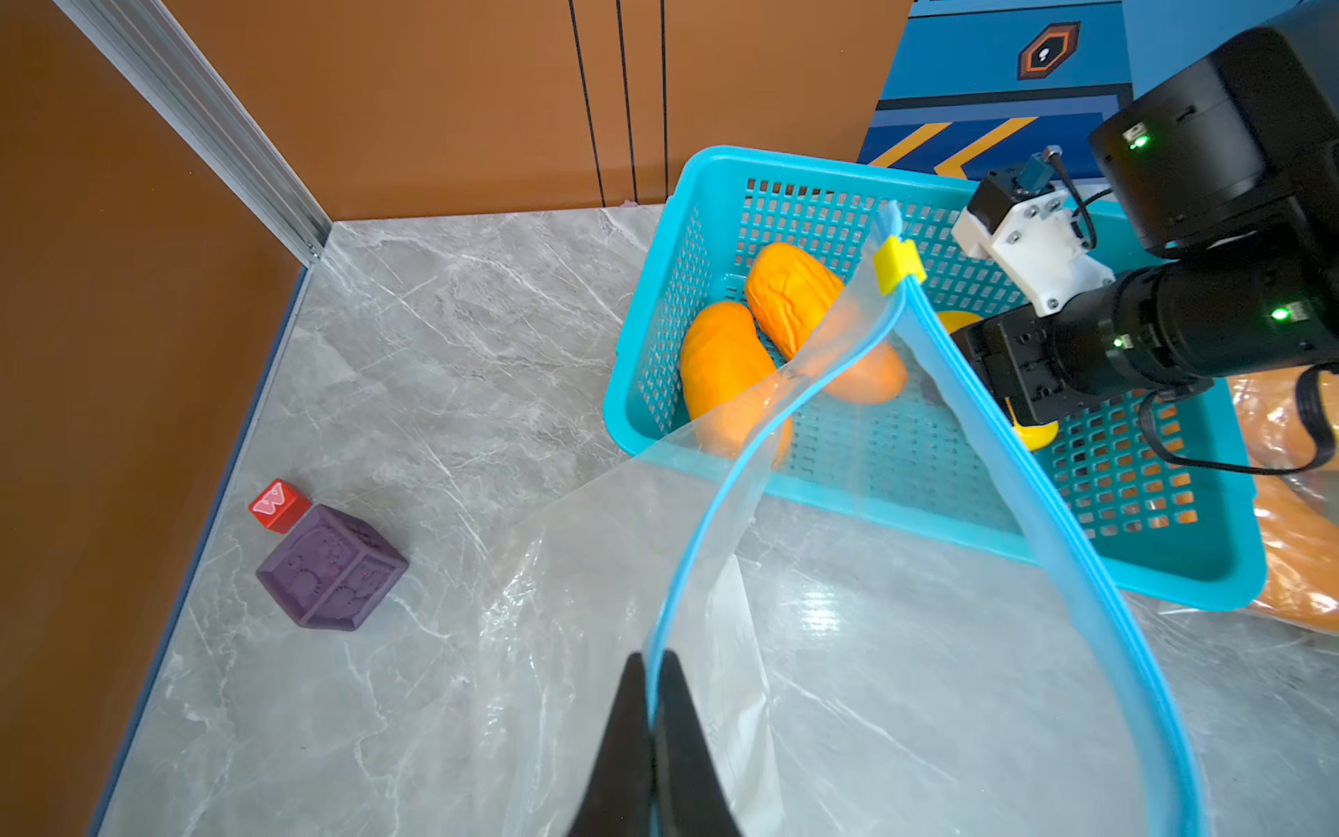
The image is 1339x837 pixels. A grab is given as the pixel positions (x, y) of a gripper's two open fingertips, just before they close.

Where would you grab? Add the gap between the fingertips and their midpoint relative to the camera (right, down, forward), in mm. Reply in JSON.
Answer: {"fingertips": [[291, 626], [383, 517]], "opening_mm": 83, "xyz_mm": [-225, 106, 333]}

